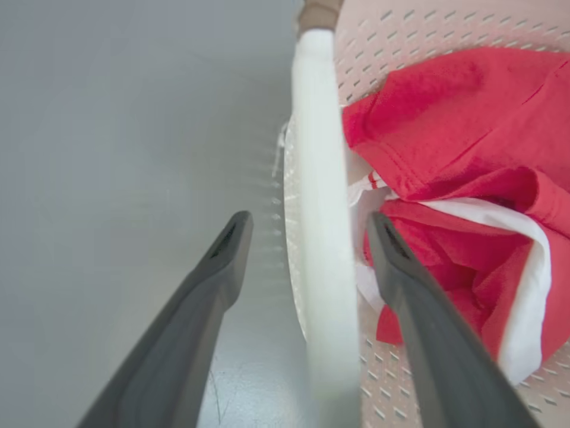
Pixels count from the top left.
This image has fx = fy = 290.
**which is deeper the surface at (x=200, y=118) or the surface at (x=461, y=185)
Reply in plain English.**
Between the surface at (x=200, y=118) and the surface at (x=461, y=185), the more distant from the lens is the surface at (x=200, y=118).

**I want to know how far the surface at (x=469, y=99) is from the camera. Give it in millimeters. Reply in plain English.**
In camera coordinates, the surface at (x=469, y=99) has a depth of 137 mm.

**Measure how far the surface at (x=461, y=185) and the surface at (x=400, y=203) are from each other. Give it in millimeters. Reply in plain English.**
As the crow flies, the surface at (x=461, y=185) to the surface at (x=400, y=203) is 31 mm.

**the depth at the surface at (x=565, y=144)? Give it in millimeters. Reply in plain English.**
Seen from the camera, the surface at (x=565, y=144) lies at a depth of 136 mm.

**What's the depth of the surface at (x=400, y=203) in this frame? Give it in millimeters. Reply in plain English.**
The z-distance from the camera to the surface at (x=400, y=203) is 155 mm.

